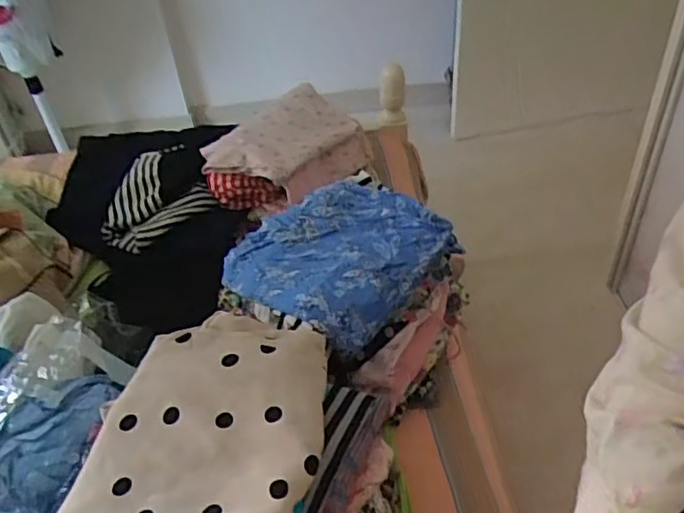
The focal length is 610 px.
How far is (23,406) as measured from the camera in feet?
2.290

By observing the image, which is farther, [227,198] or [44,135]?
[44,135]

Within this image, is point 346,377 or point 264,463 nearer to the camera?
point 264,463

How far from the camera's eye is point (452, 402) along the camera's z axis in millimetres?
882

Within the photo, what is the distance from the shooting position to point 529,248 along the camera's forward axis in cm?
160.2

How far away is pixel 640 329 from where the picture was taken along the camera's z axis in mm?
354

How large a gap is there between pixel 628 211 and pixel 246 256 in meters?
0.825

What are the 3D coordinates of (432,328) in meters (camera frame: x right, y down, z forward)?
(0.126, 0.100, 0.850)

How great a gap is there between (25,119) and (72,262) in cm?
122.6

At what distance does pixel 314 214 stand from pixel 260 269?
10.9 cm

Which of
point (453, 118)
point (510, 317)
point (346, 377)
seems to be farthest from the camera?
point (453, 118)

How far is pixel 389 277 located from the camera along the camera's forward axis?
760mm

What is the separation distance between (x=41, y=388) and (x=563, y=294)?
1.325 meters

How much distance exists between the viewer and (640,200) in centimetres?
119.9

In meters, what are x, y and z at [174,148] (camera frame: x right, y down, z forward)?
(-0.326, -0.210, 1.195)

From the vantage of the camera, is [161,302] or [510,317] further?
[510,317]

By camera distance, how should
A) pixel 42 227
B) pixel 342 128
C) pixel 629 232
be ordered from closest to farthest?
pixel 42 227, pixel 342 128, pixel 629 232

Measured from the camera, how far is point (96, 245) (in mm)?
1053

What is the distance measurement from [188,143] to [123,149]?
0.461 feet

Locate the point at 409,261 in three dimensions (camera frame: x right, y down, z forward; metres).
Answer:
(0.086, 0.007, 0.781)

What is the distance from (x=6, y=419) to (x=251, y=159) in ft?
1.803

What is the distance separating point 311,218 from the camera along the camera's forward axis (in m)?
0.824

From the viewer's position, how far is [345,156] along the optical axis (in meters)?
1.115
